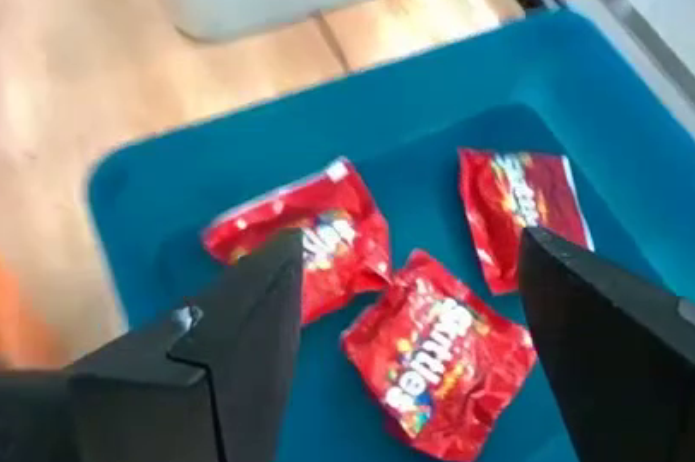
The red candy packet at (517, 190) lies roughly 0.195 metres from the fingertips.
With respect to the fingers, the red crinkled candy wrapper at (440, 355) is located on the right.
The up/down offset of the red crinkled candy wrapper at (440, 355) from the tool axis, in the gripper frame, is 0.109 metres down.
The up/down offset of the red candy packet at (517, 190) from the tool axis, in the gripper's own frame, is 0.061 metres down.
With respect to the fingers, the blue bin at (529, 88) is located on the right.
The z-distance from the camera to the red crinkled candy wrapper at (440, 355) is 0.244 metres.
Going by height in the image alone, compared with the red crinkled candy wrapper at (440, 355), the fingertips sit higher.
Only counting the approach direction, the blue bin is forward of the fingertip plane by 0.228 metres.
